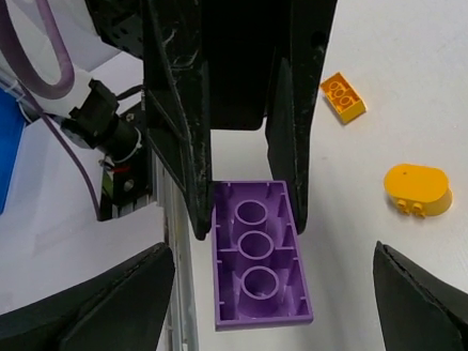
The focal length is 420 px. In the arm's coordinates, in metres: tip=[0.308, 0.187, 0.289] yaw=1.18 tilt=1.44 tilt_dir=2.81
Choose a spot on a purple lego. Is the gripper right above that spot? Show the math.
Purple lego: at (261, 288)
Where the gripper would land: (282, 261)
Gap right in the picture ≈ -0.007 m
Gap up in the picture ≈ -0.010 m
Picture right, in the arm's axes = (cos(yaw), sin(yaw)) = (cos(1.18), sin(1.18)) = (0.381, 0.925)
Picture up, in the arm's axes = (-sin(yaw), cos(yaw)) = (-0.925, 0.381)
Move = gap right × picture right + gap up × picture up = -0.007 × (0.381, 0.925) + (-0.010) × (-0.925, 0.381) = (0.007, -0.010) m
New position = tip + move = (0.308, 0.187) + (0.007, -0.010) = (0.315, 0.177) m
Distance to move = √(0.007² + (-0.010)²) = 0.012 m
Lined up (within 0.02 m)? 0.012 < 0.02, so yes
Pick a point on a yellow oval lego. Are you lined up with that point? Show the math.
Yellow oval lego: at (420, 192)
Where the gripper would land: (282, 261)
Gap right in the picture ≈ 0.039 m
Gap up in the picture ≈ 0.157 m
Picture right, in the arm's axes = (cos(yaw), sin(yaw)) = (cos(1.18), sin(1.18)) = (0.381, 0.925)
Picture up, in the arm's axes = (-sin(yaw), cos(yaw)) = (-0.925, 0.381)
Move = gap right × picture right + gap up × picture up = 0.039 × (0.381, 0.925) + 0.157 × (-0.925, 0.381) = (-0.130, 0.096) m
New position = tip + move = (0.308, 0.187) + (-0.130, 0.096) = (0.178, 0.283) m
Distance to move = √((-0.130)² + 0.096²) = 0.162 m
Lined up (within 0.02 m)? 0.162 ≥ 0.02, so no
